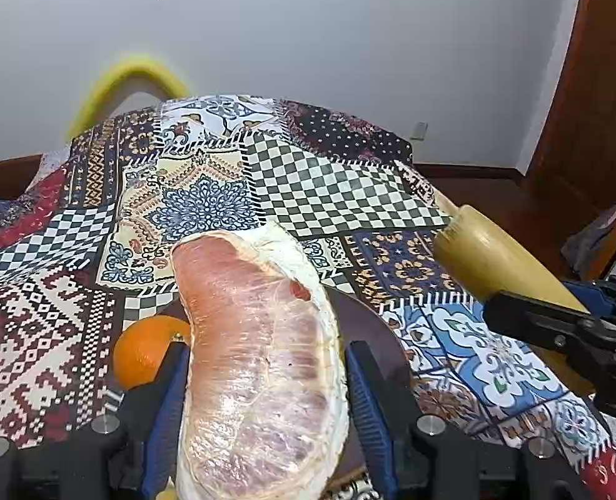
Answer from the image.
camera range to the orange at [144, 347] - 8 inches.
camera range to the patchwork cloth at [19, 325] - 9 inches.
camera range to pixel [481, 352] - 12 inches.
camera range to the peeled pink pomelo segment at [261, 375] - 4 inches.
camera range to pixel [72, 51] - 40 inches.
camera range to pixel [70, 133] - 47 inches.
